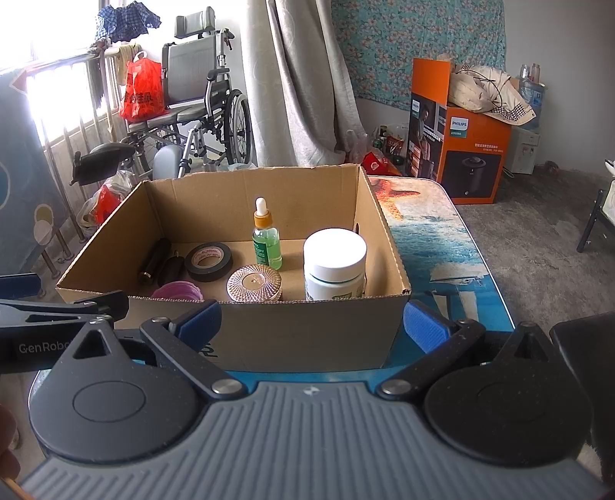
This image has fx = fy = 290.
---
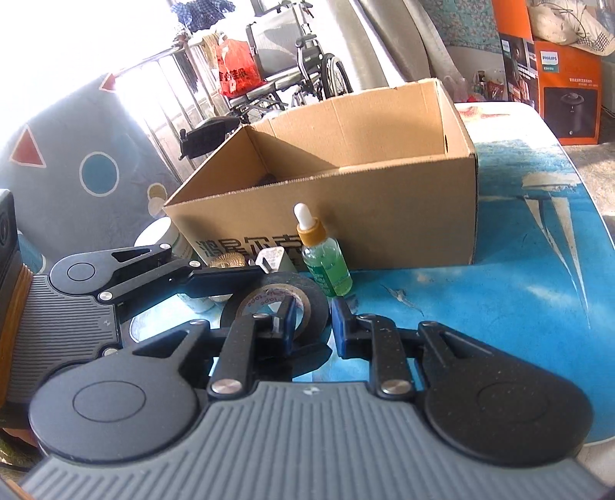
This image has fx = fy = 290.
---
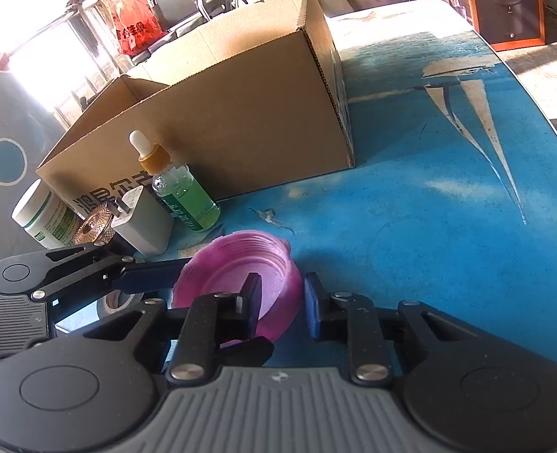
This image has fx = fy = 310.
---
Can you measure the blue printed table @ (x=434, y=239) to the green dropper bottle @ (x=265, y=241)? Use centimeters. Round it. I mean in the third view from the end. 27 cm
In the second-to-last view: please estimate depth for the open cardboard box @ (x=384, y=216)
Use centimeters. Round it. 24 cm
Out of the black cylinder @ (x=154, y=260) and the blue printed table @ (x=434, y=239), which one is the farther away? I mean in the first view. The blue printed table
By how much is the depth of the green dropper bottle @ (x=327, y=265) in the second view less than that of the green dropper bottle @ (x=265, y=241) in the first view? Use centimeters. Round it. 10 cm
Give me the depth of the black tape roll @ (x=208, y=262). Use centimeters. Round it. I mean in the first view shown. 40 cm
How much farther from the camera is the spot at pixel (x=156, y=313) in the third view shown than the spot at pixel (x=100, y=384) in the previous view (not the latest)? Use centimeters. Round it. 3 cm
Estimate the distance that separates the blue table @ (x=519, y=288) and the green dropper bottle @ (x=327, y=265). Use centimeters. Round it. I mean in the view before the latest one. 18 cm
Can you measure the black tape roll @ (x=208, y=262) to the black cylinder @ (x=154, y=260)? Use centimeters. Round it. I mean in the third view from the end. 8 cm
